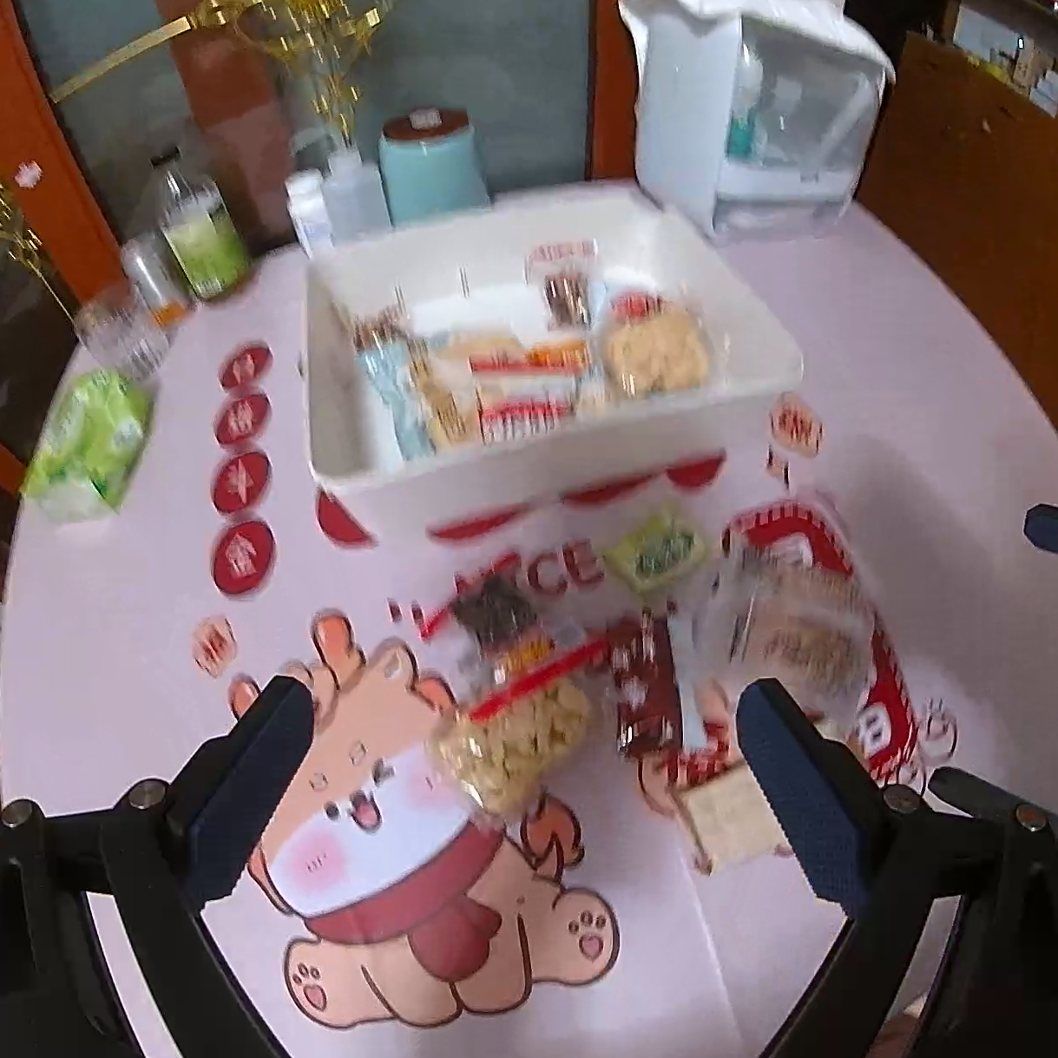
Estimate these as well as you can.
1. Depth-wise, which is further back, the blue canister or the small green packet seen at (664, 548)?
the blue canister
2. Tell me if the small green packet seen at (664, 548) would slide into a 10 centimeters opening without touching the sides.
yes
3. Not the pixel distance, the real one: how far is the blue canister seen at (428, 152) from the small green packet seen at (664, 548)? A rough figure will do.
42 centimeters
